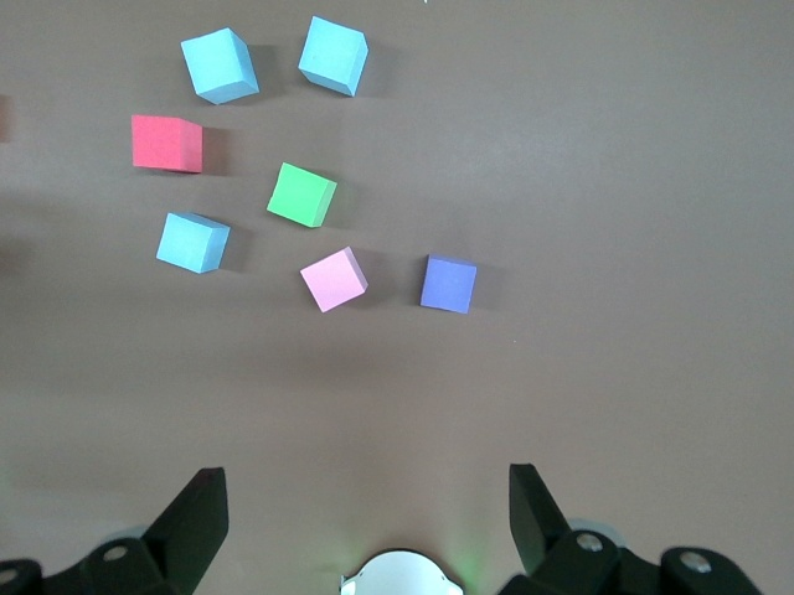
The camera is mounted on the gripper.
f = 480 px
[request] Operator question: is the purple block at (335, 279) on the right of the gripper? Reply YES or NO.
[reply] NO.
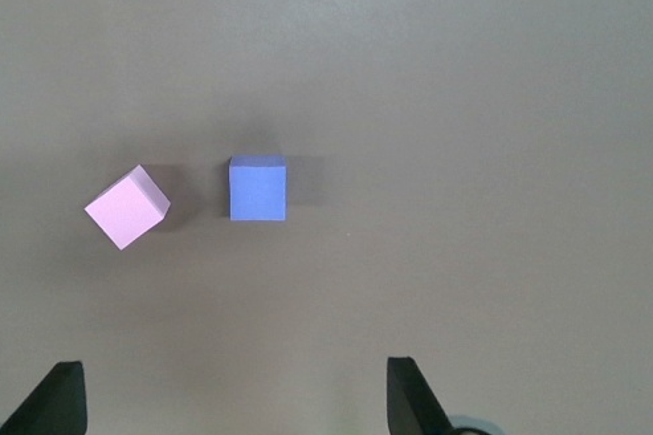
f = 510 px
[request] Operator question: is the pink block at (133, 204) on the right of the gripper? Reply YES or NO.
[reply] NO.
